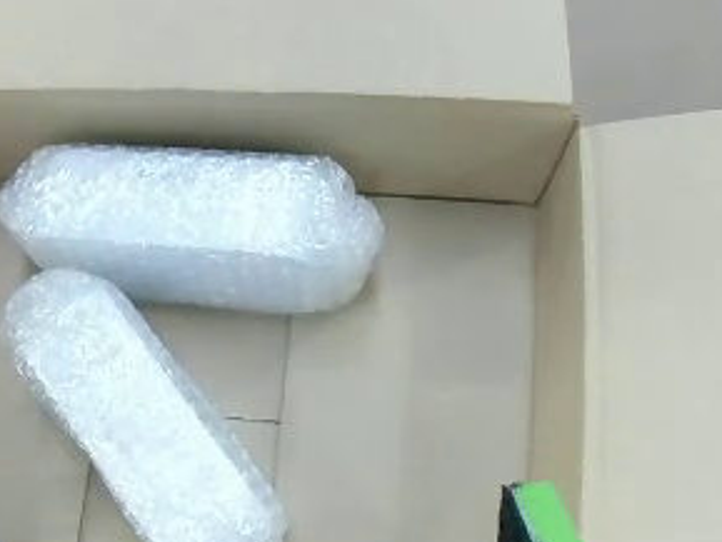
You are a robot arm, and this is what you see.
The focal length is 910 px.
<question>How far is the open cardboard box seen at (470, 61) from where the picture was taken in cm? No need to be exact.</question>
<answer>Looks like 38 centimetres.</answer>
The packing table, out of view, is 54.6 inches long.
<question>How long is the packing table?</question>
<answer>54.6 inches</answer>
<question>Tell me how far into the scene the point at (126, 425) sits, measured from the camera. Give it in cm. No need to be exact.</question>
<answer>It's about 36 centimetres away.</answer>
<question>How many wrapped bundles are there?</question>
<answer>There are two wrapped bundles.</answer>
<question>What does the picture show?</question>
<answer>It shows an open cardboard box holding two bundles in clear bubble wrap, with a green-tipped gripper finger at the bottom edge.</answer>
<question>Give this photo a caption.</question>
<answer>Bubble-wrapped items lie inside an open cardboard box.</answer>
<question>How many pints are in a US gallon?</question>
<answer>There are eight pints in a US gallon.</answer>
